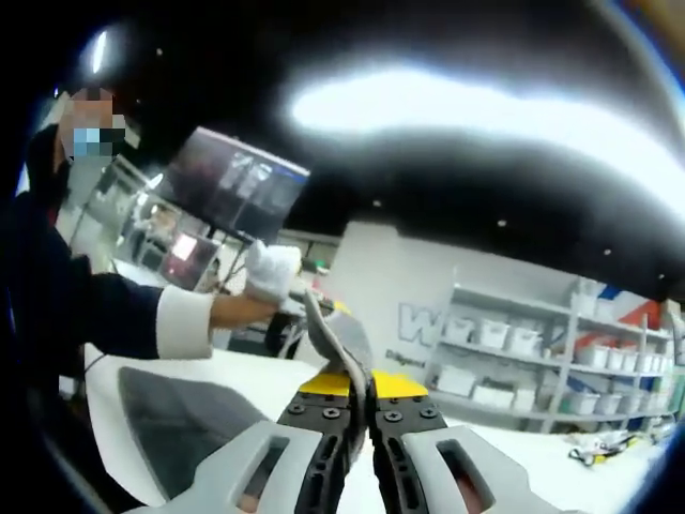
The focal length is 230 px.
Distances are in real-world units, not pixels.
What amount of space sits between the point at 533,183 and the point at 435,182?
1.190 m

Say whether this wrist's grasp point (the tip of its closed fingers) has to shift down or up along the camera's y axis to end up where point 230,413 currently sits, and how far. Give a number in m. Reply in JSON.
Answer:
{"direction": "down", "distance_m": 0.261}

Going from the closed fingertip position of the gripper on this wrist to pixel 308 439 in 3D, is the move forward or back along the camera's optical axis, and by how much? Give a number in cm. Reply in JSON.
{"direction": "back", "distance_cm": 7.9}

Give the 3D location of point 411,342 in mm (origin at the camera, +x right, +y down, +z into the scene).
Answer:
(685, 963, 2728)

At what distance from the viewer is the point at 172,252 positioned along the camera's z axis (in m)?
0.716

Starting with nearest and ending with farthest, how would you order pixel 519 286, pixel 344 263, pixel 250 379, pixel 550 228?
pixel 250 379 → pixel 550 228 → pixel 519 286 → pixel 344 263

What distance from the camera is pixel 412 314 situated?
2.863 m

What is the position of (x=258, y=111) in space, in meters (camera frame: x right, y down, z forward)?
(-1.274, -1.984, 2.207)

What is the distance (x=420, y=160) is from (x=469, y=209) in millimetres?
931

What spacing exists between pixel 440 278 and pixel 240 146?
110.16 inches

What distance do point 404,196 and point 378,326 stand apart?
5.829 ft

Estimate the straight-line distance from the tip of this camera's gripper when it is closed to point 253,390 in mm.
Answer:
616

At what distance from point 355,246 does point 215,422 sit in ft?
10.448

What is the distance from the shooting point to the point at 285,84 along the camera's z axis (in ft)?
5.727

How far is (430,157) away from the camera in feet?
7.114

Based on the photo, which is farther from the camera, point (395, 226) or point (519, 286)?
point (395, 226)

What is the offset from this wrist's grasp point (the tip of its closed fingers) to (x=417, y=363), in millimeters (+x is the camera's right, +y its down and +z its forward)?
(738, 1153, 2451)

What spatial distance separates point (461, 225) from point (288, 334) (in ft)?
9.312

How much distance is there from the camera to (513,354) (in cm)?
167.3

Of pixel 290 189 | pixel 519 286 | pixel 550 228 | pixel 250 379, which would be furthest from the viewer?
pixel 519 286

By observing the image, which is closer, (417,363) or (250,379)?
(250,379)

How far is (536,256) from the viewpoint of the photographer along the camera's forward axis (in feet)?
8.218

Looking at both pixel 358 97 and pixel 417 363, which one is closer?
pixel 358 97

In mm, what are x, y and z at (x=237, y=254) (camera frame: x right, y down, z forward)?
(-2958, -298, 5008)

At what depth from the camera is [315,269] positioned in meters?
4.211

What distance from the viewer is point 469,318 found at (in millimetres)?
2548

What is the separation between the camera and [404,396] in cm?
7.8
